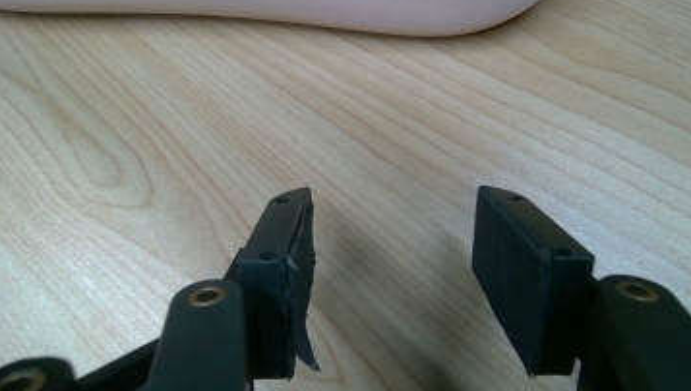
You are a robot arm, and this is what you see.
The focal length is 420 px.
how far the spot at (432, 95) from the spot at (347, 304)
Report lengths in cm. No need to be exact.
7

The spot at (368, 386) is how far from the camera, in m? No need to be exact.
0.10

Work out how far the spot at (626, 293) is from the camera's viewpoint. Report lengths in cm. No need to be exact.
6

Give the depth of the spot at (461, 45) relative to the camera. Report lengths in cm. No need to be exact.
14

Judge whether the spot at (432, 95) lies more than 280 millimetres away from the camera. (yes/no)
no

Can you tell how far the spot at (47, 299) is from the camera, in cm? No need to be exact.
12

